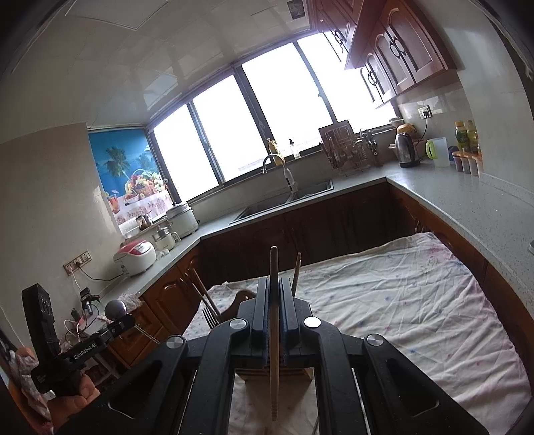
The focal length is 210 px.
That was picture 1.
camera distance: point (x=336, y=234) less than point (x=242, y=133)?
yes
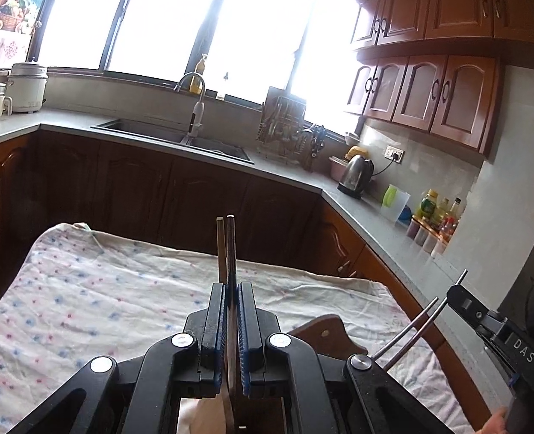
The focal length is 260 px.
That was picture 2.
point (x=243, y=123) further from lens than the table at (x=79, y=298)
yes
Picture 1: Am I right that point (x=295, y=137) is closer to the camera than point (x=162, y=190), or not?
yes
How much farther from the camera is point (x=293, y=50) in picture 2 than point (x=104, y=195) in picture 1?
1.0 ft
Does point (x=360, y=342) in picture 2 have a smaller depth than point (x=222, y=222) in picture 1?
yes
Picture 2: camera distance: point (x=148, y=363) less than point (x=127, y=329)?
yes
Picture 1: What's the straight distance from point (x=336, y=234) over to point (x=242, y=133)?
approx. 4.6 ft
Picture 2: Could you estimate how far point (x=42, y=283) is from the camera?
approx. 0.9 ft
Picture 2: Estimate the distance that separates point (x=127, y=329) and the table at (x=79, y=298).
approx. 0.3 ft
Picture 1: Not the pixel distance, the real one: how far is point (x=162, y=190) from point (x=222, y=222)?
approx. 3.5 ft
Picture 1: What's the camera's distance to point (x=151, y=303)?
approx. 3.3 ft
